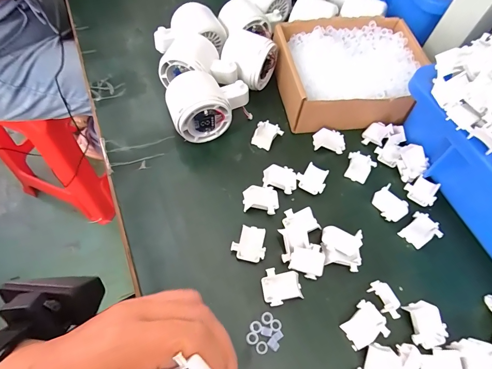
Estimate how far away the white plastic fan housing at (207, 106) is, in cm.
32.2
